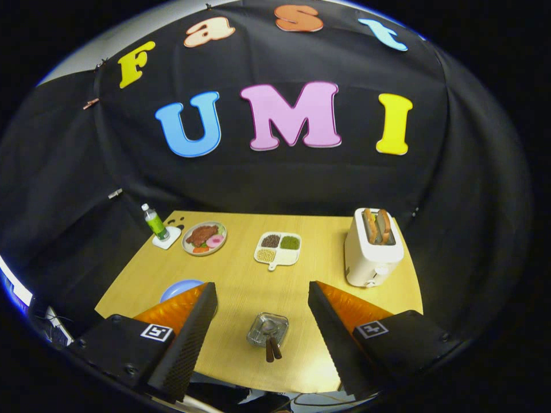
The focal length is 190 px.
Which has the lower depth value, the food plate at (204, 237) or pixel (348, 272)? Pixel (348, 272) is closer to the camera.
Please report the distance between the lens and the toaster at (372, 247). [millimeters] Estimated at 402 millimeters.
the tabletop at (247, 287) or the divided dish at (278, 249) nearer to camera The tabletop is closest.
how far between the divided dish at (278, 249) and the food plate at (204, 237)
[millimeters] Looks like 316 millimeters.
Would you say pixel (266, 204) lies more than 600 millimeters from where the camera is? True or false? true
For the log: distance between the toaster at (372, 247) and the tabletop at (247, 287) in millimeters? ~387 millimeters
